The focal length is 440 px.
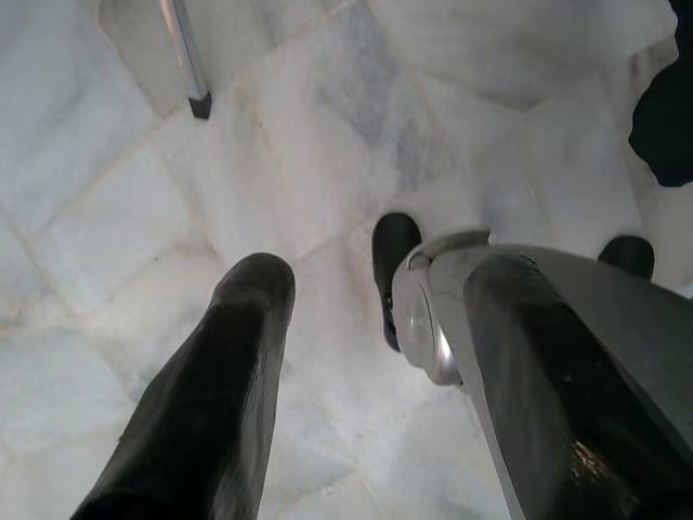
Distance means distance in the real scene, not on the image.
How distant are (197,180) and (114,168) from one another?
122 millimetres

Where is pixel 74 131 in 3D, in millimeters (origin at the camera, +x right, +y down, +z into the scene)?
(-387, -187, 603)

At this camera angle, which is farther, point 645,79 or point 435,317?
point 645,79

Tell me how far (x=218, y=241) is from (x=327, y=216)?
159mm

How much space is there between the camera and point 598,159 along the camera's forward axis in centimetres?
56.5

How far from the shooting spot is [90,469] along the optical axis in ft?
2.176

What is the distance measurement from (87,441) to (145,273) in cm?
28.2

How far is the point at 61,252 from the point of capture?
62.6 centimetres

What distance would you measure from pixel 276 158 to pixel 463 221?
0.268m

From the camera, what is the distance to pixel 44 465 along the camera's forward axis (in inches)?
26.34

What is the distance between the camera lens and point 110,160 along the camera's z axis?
0.605m

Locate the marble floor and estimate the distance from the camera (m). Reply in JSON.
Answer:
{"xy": [129, 217], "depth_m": 0.612}

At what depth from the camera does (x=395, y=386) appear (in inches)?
24.22

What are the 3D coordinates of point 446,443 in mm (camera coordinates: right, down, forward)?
(139, 256, 619)

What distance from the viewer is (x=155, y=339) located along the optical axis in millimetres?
629

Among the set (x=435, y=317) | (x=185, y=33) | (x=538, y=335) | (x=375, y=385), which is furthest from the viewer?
(x=375, y=385)

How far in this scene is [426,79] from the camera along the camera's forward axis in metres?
0.568

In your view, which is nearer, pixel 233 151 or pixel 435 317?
pixel 435 317
